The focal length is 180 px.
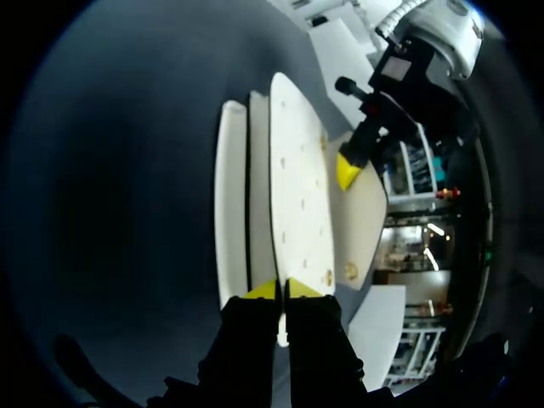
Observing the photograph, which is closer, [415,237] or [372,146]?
[372,146]

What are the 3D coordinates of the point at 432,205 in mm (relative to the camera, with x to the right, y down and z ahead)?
(2171, -92, 1925)

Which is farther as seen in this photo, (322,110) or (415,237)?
(415,237)

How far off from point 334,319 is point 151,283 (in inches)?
4.30

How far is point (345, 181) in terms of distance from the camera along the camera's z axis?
19.0 cm

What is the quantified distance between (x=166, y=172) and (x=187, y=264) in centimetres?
6.7

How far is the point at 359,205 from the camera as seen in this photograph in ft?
0.59

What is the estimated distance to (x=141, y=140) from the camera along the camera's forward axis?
0.289ft

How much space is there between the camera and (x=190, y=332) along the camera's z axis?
10.2cm

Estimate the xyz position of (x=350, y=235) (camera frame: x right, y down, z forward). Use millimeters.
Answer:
(77, 26, 188)

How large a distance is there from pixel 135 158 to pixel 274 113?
9.9 cm

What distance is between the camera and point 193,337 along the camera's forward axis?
10.3 centimetres

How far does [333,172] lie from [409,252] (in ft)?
12.76

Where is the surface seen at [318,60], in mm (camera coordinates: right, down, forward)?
(112, -452, 393)

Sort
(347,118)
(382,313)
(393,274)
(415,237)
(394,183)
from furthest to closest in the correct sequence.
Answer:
(393,274), (415,237), (394,183), (347,118), (382,313)

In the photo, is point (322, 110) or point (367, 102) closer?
point (367, 102)

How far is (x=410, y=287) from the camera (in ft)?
9.29

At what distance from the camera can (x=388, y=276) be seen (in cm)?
337.0

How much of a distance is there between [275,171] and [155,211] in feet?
0.27

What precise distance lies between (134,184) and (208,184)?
59 millimetres

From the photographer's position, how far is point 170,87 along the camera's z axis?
10.0 centimetres

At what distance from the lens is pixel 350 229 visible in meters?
0.19

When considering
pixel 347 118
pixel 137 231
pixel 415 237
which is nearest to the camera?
pixel 137 231
